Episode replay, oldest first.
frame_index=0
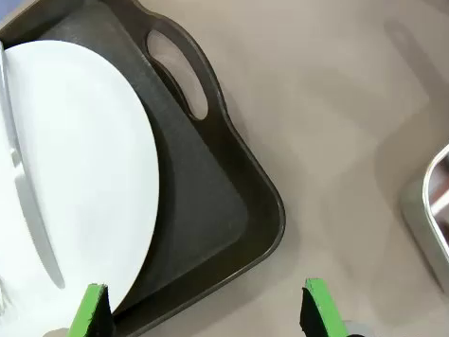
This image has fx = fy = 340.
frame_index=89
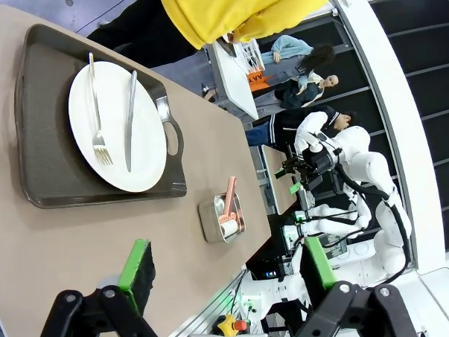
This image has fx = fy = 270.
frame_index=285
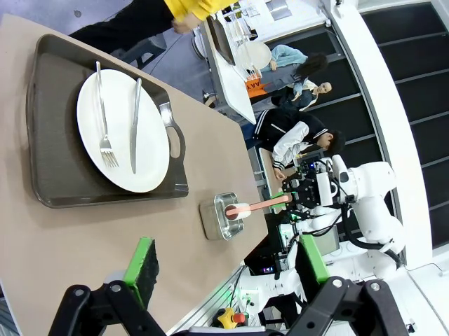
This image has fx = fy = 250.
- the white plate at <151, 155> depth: 52.3 centimetres
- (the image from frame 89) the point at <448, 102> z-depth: 313.7 centimetres
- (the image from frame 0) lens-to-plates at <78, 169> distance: 23.5 centimetres
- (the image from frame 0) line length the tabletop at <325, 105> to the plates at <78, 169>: 18.9 centimetres
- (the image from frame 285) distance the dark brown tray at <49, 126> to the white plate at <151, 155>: 23.6 centimetres
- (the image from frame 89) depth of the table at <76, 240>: 33.4 centimetres
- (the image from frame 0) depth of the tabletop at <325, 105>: 25.0 centimetres
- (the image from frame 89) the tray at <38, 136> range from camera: 31.1 centimetres
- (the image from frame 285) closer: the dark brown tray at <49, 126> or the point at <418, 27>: The dark brown tray at <49, 126>
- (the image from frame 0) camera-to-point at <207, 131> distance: 24.0 centimetres
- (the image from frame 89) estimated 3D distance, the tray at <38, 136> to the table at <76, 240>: 15.5 centimetres
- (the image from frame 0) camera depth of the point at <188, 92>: 25.7 centimetres
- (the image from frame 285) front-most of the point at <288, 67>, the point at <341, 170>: The point at <341, 170>
